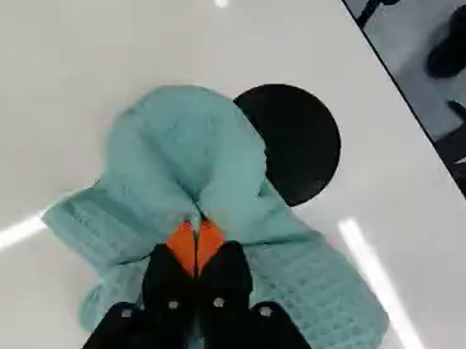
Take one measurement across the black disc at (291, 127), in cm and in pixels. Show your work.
Physical size ≈ 8.5 cm
Endpoints: (273, 84), (320, 192)
Size in pixels = sqrt((320 - 273)^2 + (192 - 84)^2) = 118 px
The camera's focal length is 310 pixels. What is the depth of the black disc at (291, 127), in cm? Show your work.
Distance from the camera = focal length * physical size / size in pixels = 310 * 8.5 / 118 = 22.3 cm
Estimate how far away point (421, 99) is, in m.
0.98
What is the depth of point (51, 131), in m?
0.23
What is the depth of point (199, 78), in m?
0.23
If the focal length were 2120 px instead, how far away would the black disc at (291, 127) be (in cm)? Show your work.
Distance from the camera = focal length * physical size / size in pixels = 2120 * 8.5 / 118 = 152.7 cm
